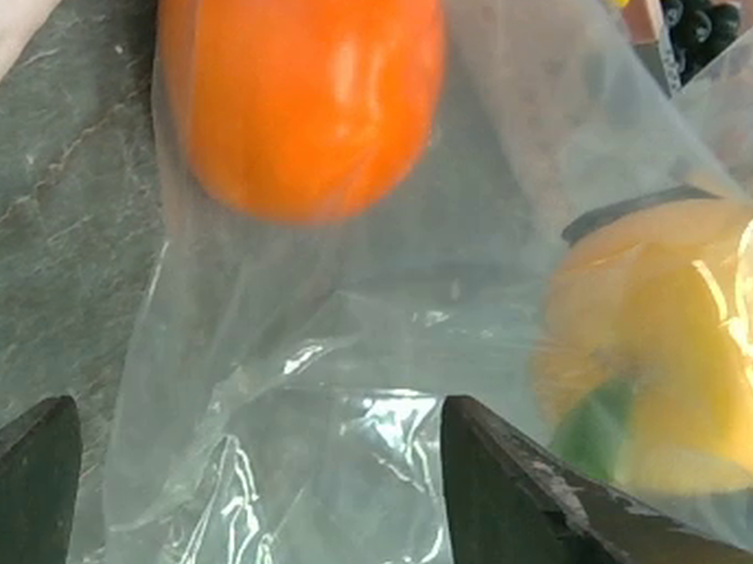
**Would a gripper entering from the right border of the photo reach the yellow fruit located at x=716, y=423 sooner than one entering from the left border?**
Yes.

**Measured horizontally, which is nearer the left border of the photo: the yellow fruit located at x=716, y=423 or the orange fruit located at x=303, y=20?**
The orange fruit.

